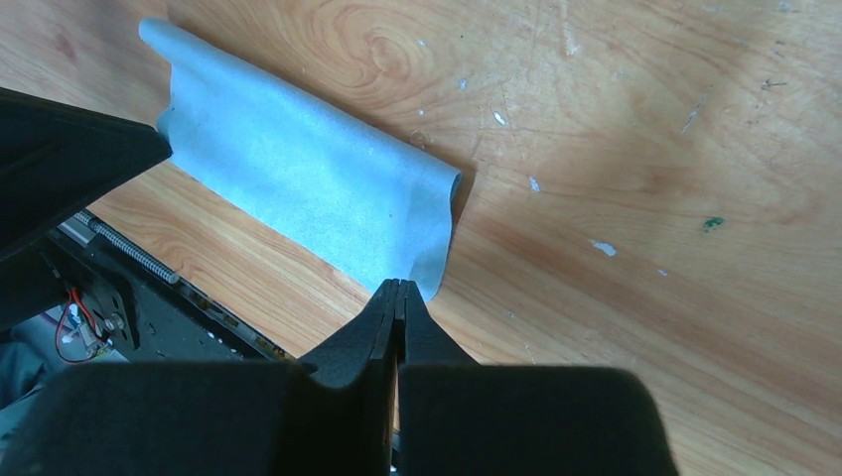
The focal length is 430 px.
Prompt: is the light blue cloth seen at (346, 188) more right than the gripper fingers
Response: no

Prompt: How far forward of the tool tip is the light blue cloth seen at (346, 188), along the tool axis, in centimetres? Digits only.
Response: 3.1

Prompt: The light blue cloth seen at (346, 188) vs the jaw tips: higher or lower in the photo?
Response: higher

